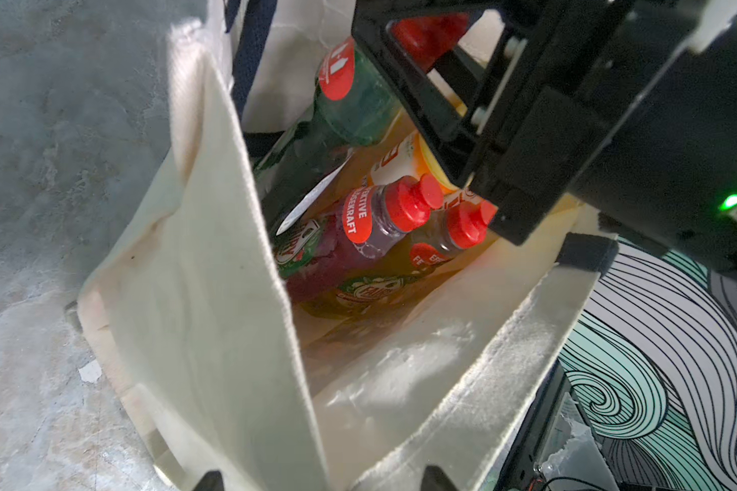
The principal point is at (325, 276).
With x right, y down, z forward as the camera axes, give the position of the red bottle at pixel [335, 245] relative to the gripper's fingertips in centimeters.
(1.1, -7.9, 16.1)
